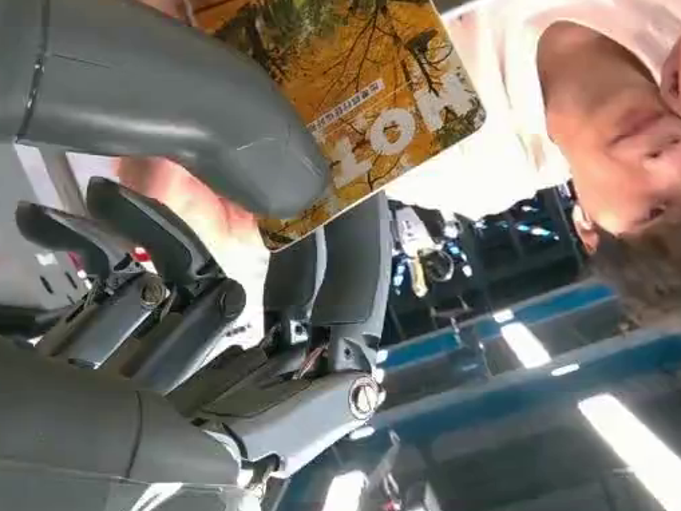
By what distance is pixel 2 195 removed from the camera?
4.112 feet

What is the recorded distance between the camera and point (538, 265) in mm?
5521

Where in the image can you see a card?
(344,60)

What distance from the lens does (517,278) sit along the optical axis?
556.0 centimetres

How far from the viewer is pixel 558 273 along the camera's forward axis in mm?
5507

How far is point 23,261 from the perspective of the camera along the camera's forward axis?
4.124 ft

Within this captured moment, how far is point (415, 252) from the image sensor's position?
429.5 centimetres

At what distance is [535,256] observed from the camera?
551.7 cm
